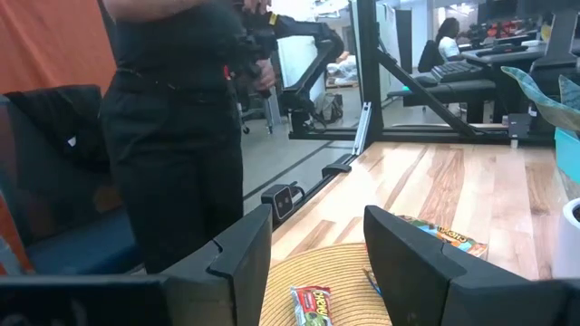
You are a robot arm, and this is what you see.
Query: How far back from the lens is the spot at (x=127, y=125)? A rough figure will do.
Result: Approximately 54 cm.
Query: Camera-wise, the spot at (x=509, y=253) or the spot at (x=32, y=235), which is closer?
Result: The spot at (x=509, y=253) is in front.
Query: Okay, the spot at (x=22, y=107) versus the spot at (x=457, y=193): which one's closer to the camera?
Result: The spot at (x=457, y=193), it seems.
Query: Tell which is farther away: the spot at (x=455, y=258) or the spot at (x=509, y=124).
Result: The spot at (x=509, y=124) is further.
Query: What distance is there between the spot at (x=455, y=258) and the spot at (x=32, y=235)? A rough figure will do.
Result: roughly 157 cm
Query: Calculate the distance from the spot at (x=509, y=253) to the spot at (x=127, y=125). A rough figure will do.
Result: My estimate is 62 cm.
